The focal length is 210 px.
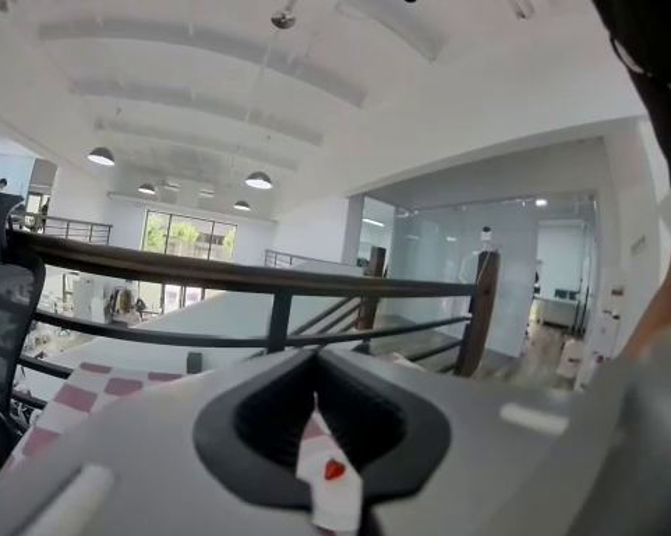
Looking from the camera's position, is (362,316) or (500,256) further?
(362,316)

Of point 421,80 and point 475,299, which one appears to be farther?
point 421,80

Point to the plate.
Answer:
[325, 492]

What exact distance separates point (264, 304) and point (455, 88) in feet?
9.461

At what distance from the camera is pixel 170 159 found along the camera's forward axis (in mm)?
4123

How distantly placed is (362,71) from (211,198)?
4756 millimetres

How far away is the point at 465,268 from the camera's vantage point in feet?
11.545

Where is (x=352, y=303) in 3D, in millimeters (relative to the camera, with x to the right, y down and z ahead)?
(215, 454, 2697)

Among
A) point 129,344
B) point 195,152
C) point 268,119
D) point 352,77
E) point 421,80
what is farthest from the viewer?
point 195,152

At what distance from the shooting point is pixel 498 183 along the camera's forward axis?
2372 millimetres

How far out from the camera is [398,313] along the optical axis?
446.0cm

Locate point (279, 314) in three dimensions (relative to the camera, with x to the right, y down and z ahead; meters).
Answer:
(-0.168, 0.145, 0.626)

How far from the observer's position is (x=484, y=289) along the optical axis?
1481 mm

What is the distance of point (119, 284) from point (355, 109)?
23.462 feet

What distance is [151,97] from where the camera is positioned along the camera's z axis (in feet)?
6.972

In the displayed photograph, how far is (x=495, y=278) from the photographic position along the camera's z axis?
1.521 metres

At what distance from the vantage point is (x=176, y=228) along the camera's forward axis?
4.613 meters

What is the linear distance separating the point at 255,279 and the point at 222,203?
5658mm
